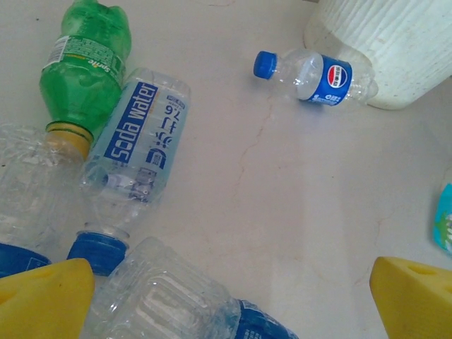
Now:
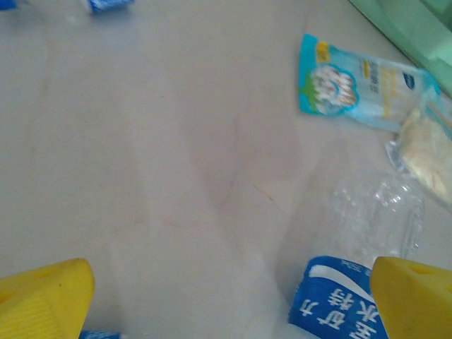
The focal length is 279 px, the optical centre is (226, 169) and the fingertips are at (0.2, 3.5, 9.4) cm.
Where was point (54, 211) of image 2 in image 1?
[243, 218]
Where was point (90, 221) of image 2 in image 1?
[264, 239]
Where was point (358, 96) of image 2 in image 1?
out of view
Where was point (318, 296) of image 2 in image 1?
out of view
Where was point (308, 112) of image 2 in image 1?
[438, 244]
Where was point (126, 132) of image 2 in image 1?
[302, 188]
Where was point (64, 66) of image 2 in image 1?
[275, 124]
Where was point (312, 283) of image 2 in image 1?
out of view
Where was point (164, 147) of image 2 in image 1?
[325, 213]
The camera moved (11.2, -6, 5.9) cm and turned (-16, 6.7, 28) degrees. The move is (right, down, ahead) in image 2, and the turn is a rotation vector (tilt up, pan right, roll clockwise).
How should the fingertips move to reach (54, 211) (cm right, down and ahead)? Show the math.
Same point in image 1: (243, 218)
Lens distortion: small
Without the rotation = (243, 218) rotated by (16, -6.7, -28) degrees = (214, 137)
Parallax in x = 214 - 54 = 160 px
Pixels from centre = 214 - 226 = -12 px
Depth = (focal length * move right - pixels from centre * move ahead) / parallax = (279 * 11.2 - (-12) * 5.9) / 160 = (3124.8 - (-70.8)) / 160 = 3195.6 / 160 = 20.0 cm
Right of the camera ~ -12.6 cm
Down from the camera ~ 3.1 cm
Offset = (right, down, depth) - fingertips = (-12.6, 3.1, 20.0) - (0.2, 3.5, 9.4) = (-12.8, -0.4, 10.6) cm
Would the fingertips close on that exact spot? no
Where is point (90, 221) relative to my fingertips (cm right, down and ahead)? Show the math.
Same point in image 1: (264, 239)
Lens distortion: small
Without the rotation = (264, 239) rotated by (16, -6.7, -28) degrees = (241, 145)
Parallax in x = 241 - 90 = 151 px
Pixels from centre = 241 - 226 = 15 px
Depth = (focal length * move right - pixels from centre * move ahead) / parallax = (279 * 11.2 - 15 * 5.9) / 151 = (3124.8 - 88.5) / 151 = 3036.3 / 151 = 20.1 cm
Right of the camera = (x - centre x) * depth / focal length = (90 - 226) * 20.1 / 279 = -9.8 cm
Down from the camera = (y - centre y) * depth / focal length = (221 - 169) * 20.1 / 279 = 3.7 cm
Offset = (right, down, depth) - fingertips = (-9.8, 3.7, 20.1) - (0.2, 3.5, 9.4) = (-10.0, 0.2, 10.7) cm
Would the fingertips close on that exact spot? no
